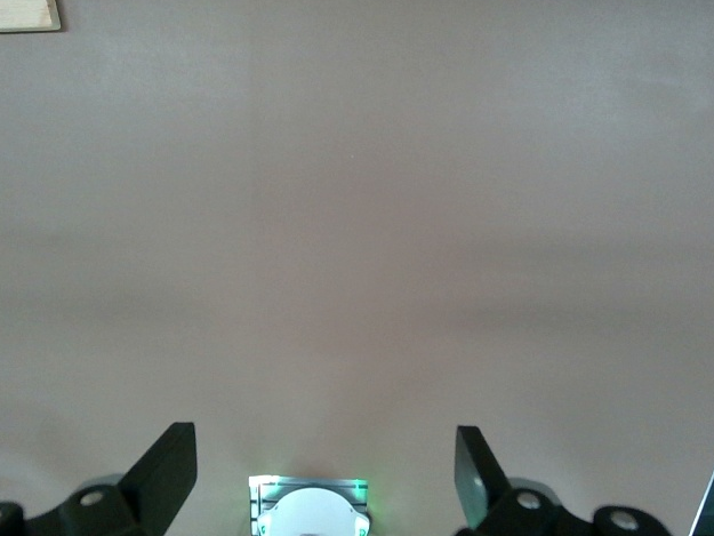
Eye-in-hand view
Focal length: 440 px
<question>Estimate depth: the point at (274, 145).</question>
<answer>57.0 cm</answer>
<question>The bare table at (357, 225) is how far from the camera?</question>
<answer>60.2 cm</answer>
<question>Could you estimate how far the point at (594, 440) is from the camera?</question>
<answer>71.2 cm</answer>
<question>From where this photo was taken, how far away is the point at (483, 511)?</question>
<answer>11.4 cm</answer>
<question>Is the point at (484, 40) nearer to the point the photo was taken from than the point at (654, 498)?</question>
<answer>yes</answer>
